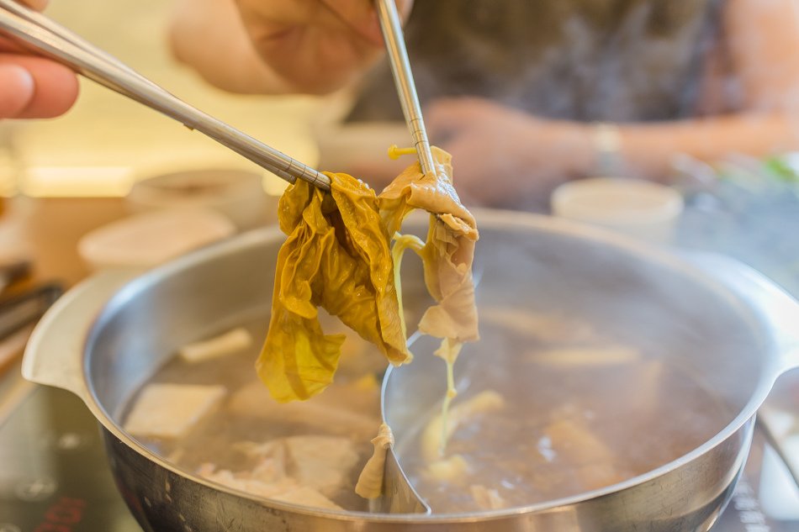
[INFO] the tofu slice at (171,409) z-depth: 56.6 centimetres
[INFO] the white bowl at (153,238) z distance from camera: 74.2 centimetres
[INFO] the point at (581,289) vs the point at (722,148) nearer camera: the point at (581,289)
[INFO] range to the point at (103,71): 42.7 centimetres
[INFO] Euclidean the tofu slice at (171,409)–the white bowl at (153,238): 20.5 centimetres
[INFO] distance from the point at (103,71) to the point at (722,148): 70.1 centimetres
